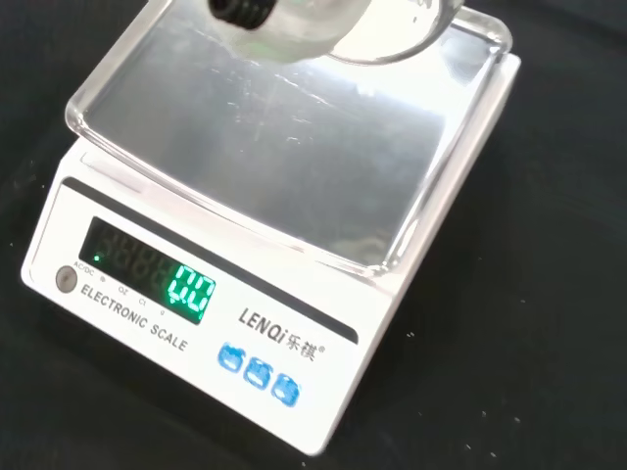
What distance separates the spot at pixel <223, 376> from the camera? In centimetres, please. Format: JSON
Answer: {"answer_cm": 29.7}
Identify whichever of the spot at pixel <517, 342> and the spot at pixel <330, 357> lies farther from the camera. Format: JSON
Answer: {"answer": "spot at pixel <517, 342>"}
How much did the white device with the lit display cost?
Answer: I can't tell its price from the photo.
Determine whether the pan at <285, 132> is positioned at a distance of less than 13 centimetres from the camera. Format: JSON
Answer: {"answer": false}
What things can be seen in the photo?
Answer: an electronic scale, a clear rounded object, a black surface
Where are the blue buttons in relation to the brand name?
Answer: The blue buttons are just below the LENQi brand name.
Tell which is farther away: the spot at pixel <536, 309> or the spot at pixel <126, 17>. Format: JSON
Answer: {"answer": "spot at pixel <126, 17>"}
